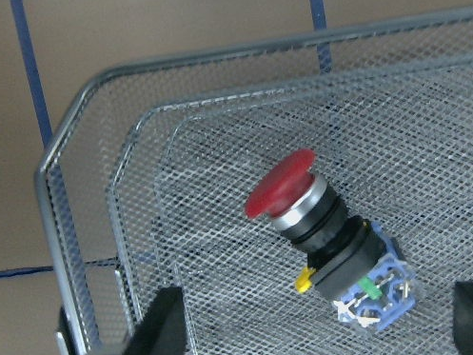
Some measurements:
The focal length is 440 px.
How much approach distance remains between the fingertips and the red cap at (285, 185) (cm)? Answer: 6.6 cm
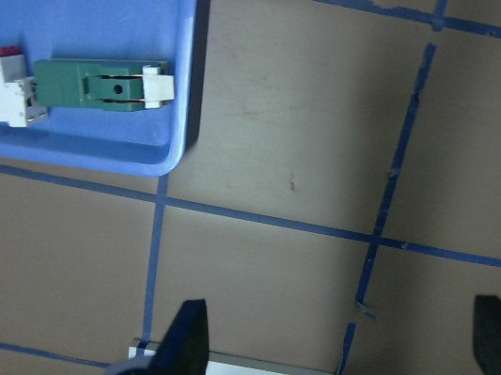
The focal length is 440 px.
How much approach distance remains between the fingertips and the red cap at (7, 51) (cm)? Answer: 27.5 cm
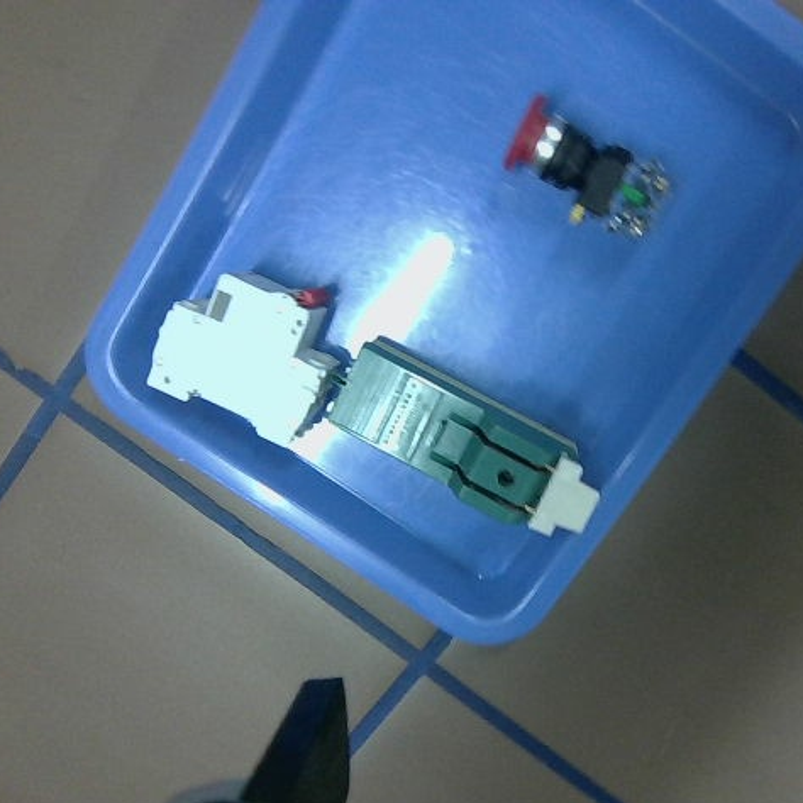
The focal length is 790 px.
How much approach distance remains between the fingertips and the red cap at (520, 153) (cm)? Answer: 22.0 cm
